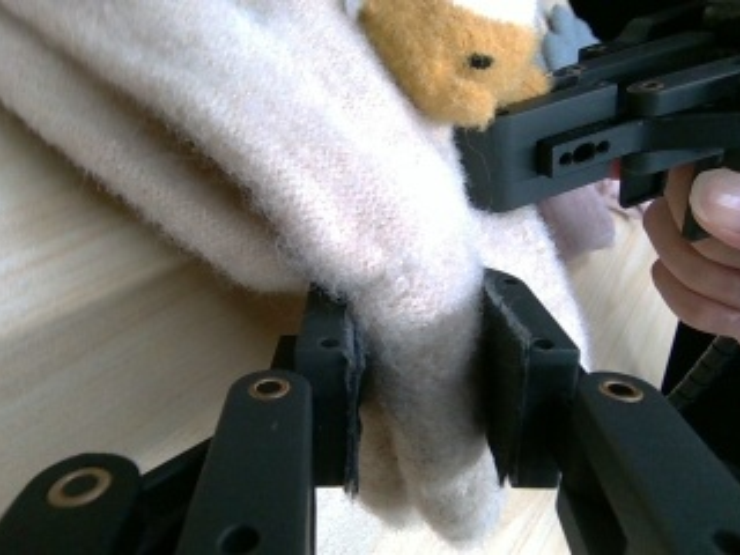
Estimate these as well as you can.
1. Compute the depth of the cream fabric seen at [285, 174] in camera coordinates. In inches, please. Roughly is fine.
3 inches
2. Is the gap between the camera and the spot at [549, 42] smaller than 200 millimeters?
nope
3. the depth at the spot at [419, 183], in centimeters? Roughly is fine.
9 centimeters
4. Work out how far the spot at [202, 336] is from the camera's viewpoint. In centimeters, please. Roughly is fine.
12 centimeters
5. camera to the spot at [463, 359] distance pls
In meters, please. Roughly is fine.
0.09 meters
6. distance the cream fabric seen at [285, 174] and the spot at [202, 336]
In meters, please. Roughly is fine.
0.06 meters
